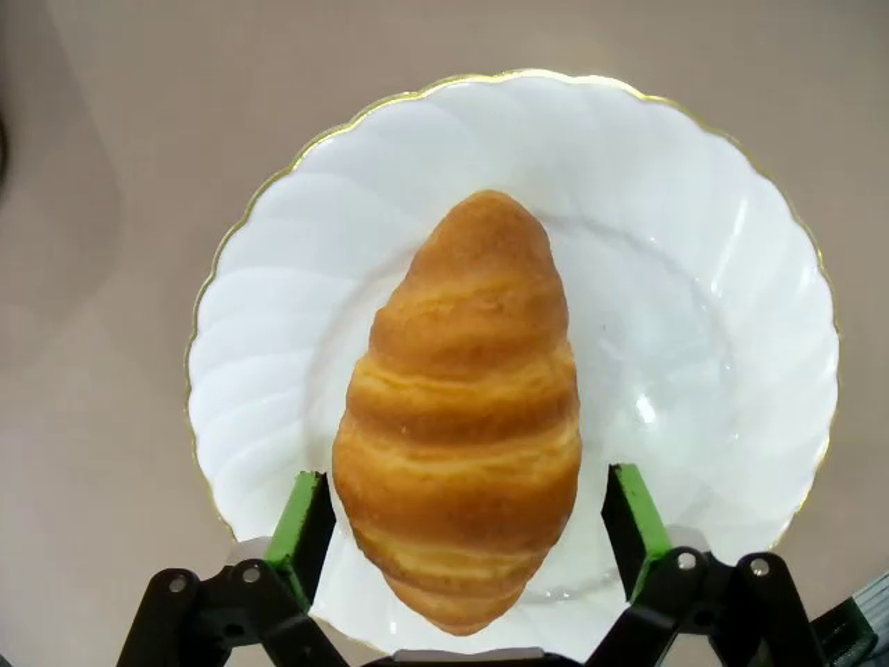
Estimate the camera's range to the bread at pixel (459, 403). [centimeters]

Roughly 11.4 cm from the viewpoint.

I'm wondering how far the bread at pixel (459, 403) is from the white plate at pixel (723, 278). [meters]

About 0.086 m.

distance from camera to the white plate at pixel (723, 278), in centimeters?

Somewhere near 13.0 cm.

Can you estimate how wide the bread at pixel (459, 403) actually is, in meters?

It's about 0.061 m across.

